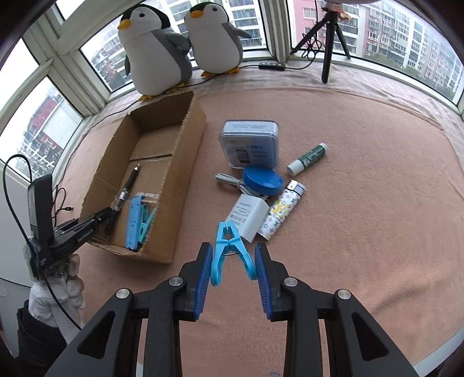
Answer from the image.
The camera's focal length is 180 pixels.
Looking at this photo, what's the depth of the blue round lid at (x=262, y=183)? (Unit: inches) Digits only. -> 7.8
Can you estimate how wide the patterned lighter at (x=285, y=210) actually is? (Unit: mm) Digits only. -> 22
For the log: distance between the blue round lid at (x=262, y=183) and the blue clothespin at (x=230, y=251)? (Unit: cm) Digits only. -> 10.1
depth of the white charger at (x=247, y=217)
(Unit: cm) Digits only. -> 18.8
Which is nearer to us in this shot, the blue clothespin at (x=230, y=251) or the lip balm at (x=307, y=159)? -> blue clothespin
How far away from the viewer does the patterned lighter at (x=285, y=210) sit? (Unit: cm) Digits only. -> 20.3
